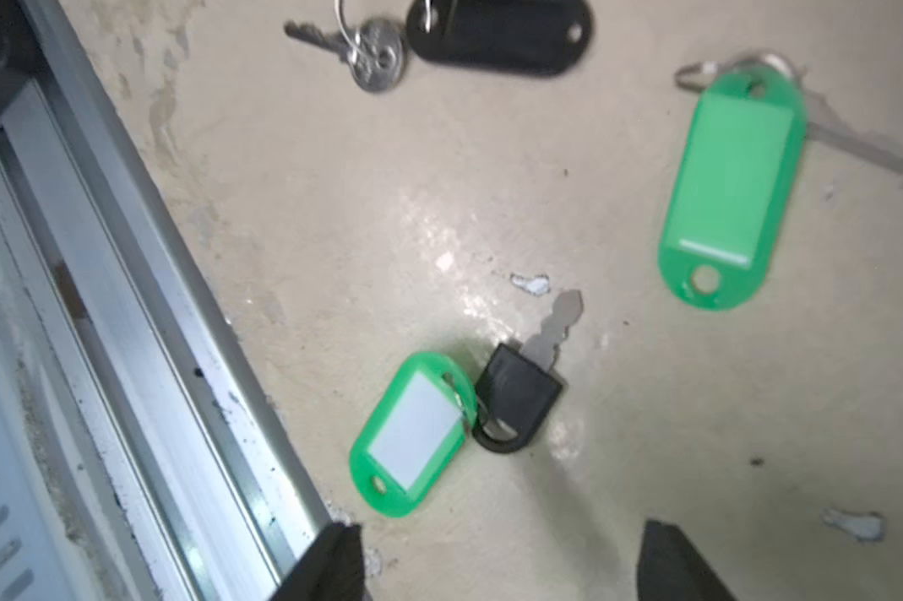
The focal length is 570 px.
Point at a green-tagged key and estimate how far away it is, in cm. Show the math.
Location: (416, 430)
Opposite edges: (370, 505), (456, 364)
Apparent size = √((456 − 370)² + (505 − 364)²) = 165 px
Real size ≈ 4.2 cm
Distance from the camera = focal length × real size ÷ apparent size = 570 × 4.2 ÷ 165 = 14.5 cm
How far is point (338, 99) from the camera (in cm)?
16.0
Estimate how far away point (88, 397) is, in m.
0.188
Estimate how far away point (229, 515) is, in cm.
16.6
